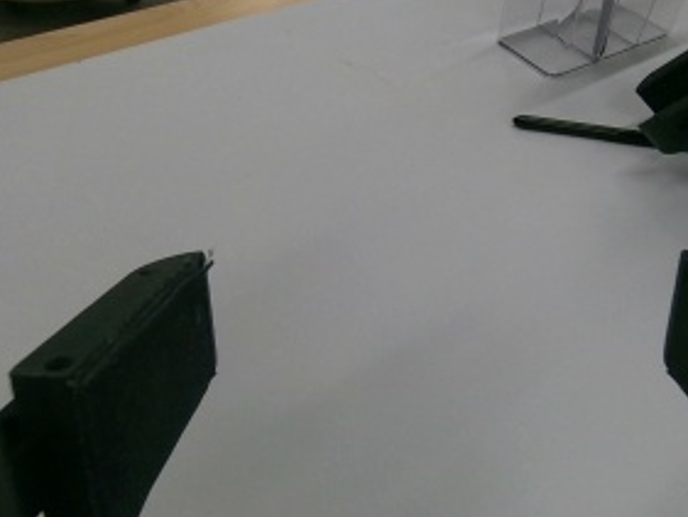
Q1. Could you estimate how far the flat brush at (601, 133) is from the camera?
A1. 29.7 cm.

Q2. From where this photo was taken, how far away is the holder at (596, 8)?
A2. 31.2 cm.

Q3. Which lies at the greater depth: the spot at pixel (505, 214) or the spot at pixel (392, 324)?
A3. The spot at pixel (505, 214).

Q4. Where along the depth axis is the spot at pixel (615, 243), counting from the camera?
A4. 24.9 cm.

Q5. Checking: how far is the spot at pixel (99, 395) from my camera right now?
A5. 6.7 cm.

